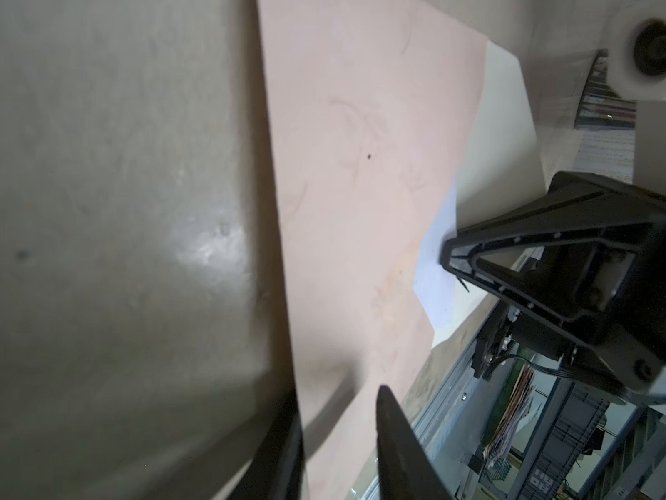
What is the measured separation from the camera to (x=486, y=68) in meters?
0.110

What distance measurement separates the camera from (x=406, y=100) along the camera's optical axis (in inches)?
3.00

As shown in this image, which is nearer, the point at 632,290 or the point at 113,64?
the point at 113,64

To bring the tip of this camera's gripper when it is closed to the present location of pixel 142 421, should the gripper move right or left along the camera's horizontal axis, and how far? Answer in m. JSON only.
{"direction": "left", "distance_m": 0.042}

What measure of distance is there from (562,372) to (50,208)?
40.7cm

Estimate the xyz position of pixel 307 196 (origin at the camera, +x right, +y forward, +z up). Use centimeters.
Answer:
(-0.6, 6.6, 1.2)

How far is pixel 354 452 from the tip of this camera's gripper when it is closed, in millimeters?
56

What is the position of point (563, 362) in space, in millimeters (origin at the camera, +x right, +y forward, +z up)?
(248, 297, -112)

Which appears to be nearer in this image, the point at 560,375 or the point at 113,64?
the point at 113,64

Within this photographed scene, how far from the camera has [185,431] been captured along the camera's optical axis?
0.069 metres

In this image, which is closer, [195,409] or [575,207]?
[195,409]

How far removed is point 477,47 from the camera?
0.325 feet

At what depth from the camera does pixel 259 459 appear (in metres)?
0.066

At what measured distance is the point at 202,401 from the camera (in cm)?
7.0

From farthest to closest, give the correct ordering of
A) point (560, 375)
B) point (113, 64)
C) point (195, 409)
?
1. point (560, 375)
2. point (195, 409)
3. point (113, 64)

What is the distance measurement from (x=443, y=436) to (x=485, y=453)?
1.576 feet

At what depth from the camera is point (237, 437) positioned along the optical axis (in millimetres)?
82

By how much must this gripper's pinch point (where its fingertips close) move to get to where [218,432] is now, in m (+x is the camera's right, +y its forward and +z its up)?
(-0.032, -0.019, 0.003)

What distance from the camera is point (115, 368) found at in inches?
2.12

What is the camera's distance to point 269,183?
0.198 feet

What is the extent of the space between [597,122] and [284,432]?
453mm

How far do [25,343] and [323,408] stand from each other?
7.9cm

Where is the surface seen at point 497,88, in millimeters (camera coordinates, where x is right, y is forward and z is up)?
(75, 122, 69)

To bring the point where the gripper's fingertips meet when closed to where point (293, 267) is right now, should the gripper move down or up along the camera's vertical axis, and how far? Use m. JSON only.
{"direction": "up", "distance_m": 0.044}

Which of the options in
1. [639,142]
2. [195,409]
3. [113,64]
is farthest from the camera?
[639,142]

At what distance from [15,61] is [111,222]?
21mm

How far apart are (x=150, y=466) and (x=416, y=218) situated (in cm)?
10.0
